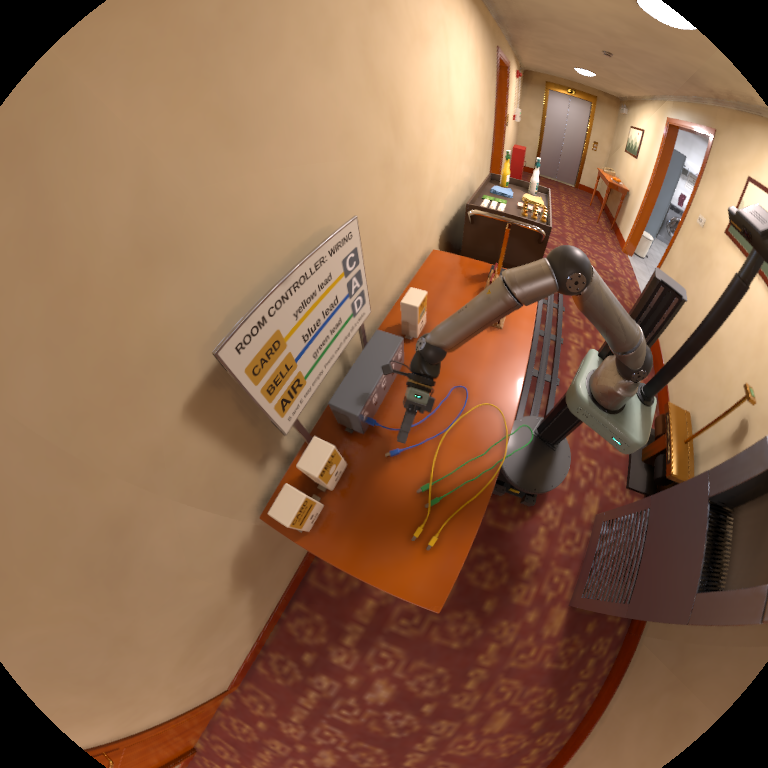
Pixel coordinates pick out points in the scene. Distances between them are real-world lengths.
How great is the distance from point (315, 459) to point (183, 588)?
508 millimetres

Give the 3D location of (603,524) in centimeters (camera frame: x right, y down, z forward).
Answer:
(121.8, 78.0, 111.8)

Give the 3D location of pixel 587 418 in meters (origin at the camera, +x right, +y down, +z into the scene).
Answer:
(0.619, 0.105, 0.712)

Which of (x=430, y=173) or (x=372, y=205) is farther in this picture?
(x=430, y=173)

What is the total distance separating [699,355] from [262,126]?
2.56 metres

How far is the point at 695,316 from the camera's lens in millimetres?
1183

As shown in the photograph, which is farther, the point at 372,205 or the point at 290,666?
the point at 290,666

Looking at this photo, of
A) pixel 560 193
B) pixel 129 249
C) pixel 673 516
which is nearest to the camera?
pixel 129 249

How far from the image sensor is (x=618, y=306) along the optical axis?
0.44 m

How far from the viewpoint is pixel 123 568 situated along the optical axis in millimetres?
292

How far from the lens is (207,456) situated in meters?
0.48

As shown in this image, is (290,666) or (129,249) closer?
(129,249)

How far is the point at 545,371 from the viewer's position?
1762mm

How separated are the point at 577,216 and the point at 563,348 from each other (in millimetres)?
3224

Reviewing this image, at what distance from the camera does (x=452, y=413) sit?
815 millimetres

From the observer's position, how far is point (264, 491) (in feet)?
2.34

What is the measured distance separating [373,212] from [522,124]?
20.804ft

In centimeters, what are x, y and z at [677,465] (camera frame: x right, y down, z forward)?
(168.7, 46.8, 96.6)

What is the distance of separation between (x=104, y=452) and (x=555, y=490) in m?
1.85

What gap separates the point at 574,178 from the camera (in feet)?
13.46

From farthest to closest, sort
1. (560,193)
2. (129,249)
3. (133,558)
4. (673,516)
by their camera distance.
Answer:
(560,193), (673,516), (133,558), (129,249)

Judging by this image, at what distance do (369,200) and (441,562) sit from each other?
3.165 ft

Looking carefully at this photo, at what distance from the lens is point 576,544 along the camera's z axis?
3.842 feet
